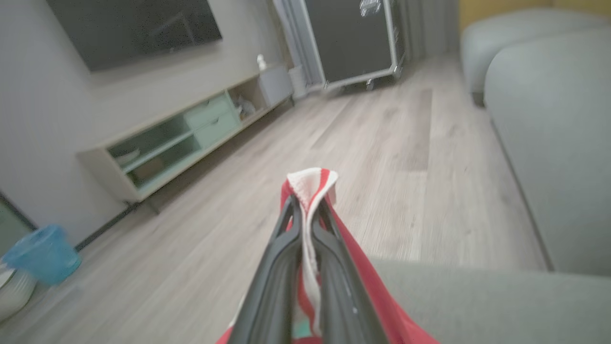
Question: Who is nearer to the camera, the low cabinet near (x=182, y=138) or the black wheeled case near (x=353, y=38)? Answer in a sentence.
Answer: From the camera's viewpoint, the closer of the low cabinet near (x=182, y=138) and the black wheeled case near (x=353, y=38) is the low cabinet.

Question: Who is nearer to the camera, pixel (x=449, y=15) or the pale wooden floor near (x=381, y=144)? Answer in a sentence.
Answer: From the camera's viewpoint, the closer of pixel (x=449, y=15) and the pale wooden floor near (x=381, y=144) is the pale wooden floor near (x=381, y=144).

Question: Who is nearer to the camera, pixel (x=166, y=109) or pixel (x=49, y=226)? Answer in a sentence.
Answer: From the camera's viewpoint, the closer of pixel (x=166, y=109) and pixel (x=49, y=226) is pixel (x=49, y=226).

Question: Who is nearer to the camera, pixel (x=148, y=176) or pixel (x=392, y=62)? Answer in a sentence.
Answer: From the camera's viewpoint, the closer of pixel (x=148, y=176) and pixel (x=392, y=62) is pixel (x=148, y=176).

